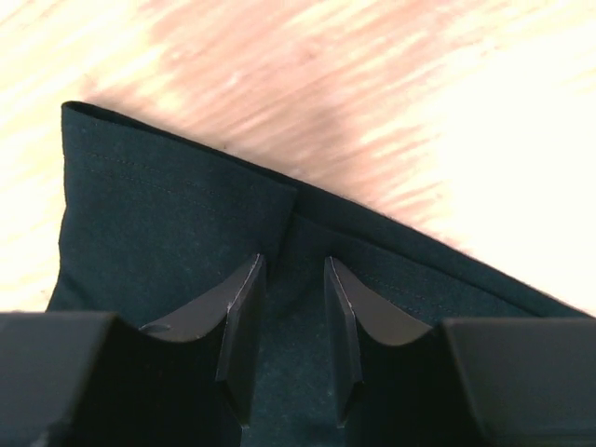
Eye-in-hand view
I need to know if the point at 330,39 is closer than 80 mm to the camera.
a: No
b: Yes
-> a
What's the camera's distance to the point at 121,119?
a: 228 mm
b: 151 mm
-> b
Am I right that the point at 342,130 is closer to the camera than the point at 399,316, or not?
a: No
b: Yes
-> a
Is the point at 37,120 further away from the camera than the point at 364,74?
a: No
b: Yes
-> b
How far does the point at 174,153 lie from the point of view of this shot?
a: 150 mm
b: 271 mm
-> a
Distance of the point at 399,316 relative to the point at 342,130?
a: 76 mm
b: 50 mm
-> a
